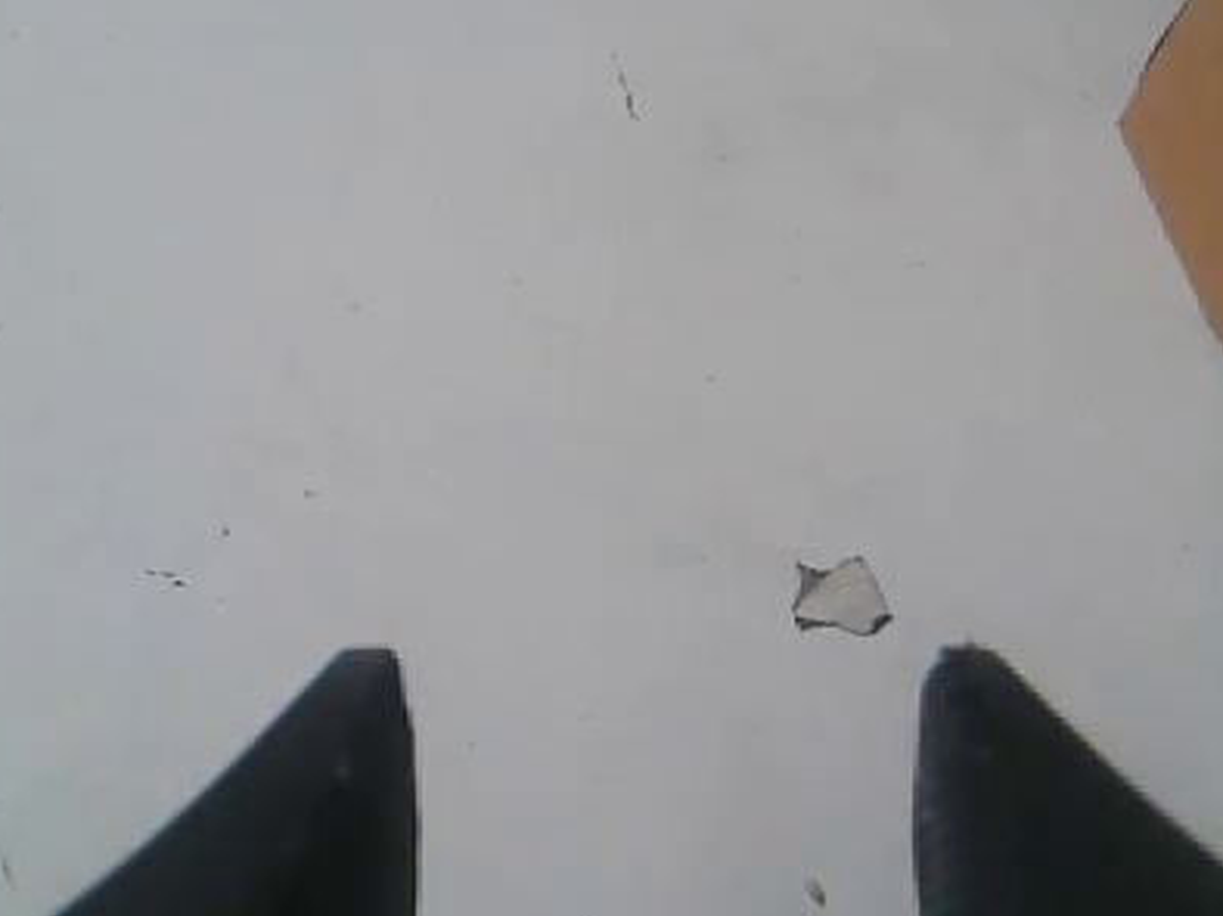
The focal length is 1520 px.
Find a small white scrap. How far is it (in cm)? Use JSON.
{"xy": [839, 594], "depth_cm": 34.1}
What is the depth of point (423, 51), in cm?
52.5
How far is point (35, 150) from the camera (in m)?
0.470
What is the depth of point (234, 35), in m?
0.527
